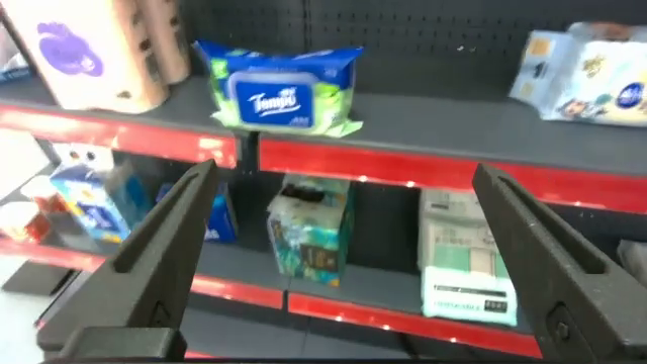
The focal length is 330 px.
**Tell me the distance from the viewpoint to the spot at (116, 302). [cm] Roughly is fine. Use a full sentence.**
The camera is separated from the spot at (116, 302) by 7 centimetres.

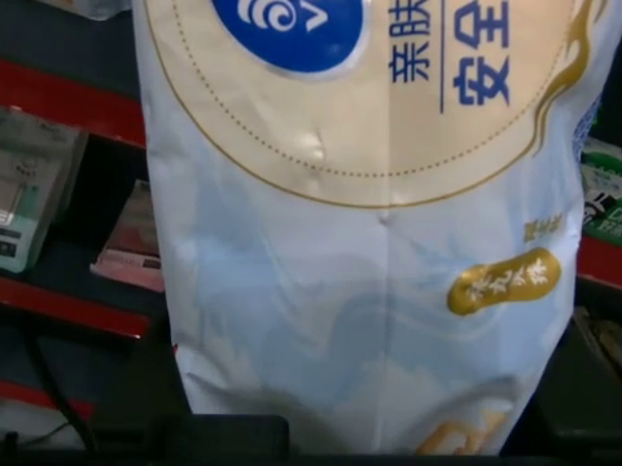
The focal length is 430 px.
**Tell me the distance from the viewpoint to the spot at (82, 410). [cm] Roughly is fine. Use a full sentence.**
The camera is separated from the spot at (82, 410) by 92 centimetres.

